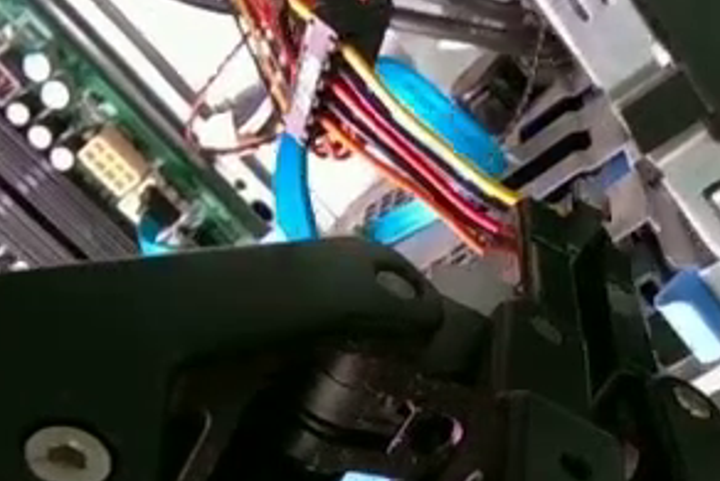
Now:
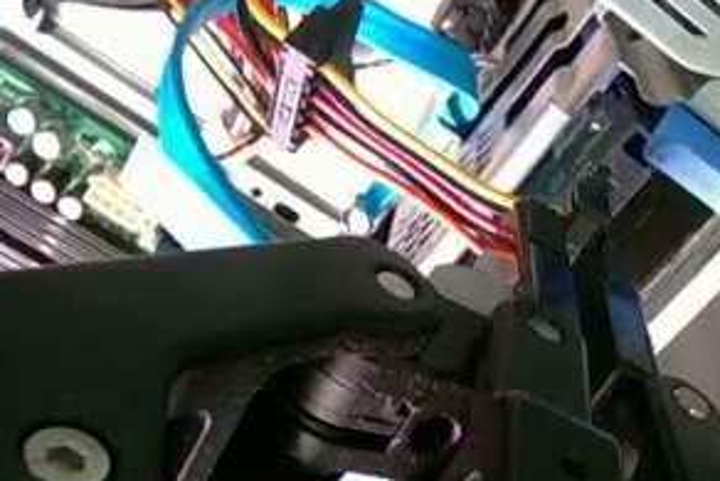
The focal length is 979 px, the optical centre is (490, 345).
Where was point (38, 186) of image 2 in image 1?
[36, 130]
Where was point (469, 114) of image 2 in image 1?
hidden
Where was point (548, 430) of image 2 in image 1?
on the gripper
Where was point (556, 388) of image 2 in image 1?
on the gripper
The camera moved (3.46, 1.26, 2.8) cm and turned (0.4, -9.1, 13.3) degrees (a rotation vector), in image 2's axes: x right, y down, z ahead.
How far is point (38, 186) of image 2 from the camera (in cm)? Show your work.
In image 1: (36, 130)
Lens distortion: small
Corrected for the turn = (36, 130) rotated by (-0.4, 9.1, -13.3) degrees = (179, 236)
Parallax in x = 179 - 38 = 141 px
Pixels from centre = 179 - 490 = -311 px
Depth = (focal length * move right - pixels from centre * move ahead) / parallax = (979 * 3.46 - (-311) * 2.8) / 141 = (3387.34 - (-870.8)) / 141 = 4258.14 / 141 = 30.2 cm
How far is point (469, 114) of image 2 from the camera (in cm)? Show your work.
In image 1: hidden, so can't triangulate
Depth by eye ≈ 22.2 cm
